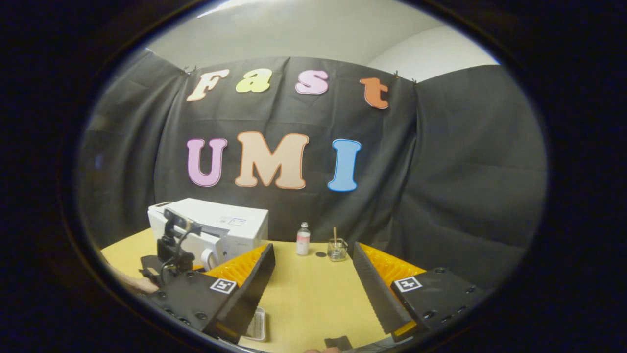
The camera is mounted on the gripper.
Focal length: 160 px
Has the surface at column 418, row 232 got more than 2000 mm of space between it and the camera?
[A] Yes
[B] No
B

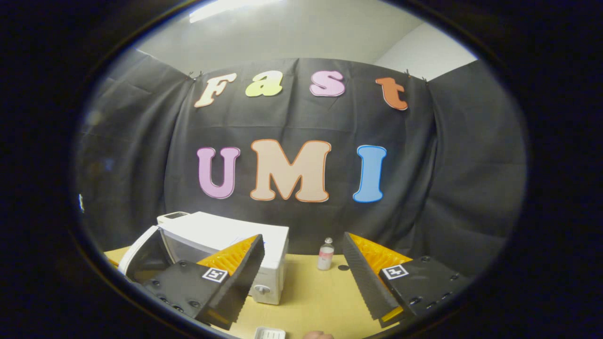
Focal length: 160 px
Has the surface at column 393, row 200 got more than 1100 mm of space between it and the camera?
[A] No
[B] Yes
A

